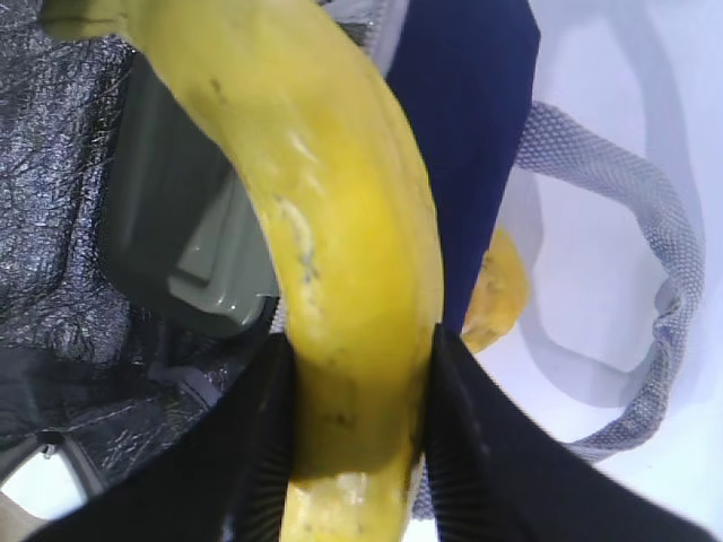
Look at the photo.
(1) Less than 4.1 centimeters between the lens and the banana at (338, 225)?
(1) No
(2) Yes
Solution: 1
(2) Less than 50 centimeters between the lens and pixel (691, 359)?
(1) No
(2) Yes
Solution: 2
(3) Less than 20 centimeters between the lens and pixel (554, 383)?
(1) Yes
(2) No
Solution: 2
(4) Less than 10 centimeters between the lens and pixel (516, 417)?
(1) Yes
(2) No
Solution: 1
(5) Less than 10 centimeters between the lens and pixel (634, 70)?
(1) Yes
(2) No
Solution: 2
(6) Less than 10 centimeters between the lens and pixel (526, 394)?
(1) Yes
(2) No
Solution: 2
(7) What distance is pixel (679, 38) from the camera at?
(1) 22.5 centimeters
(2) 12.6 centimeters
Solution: 1
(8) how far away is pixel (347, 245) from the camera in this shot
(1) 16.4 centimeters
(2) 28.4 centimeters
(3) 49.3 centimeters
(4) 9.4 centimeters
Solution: 4
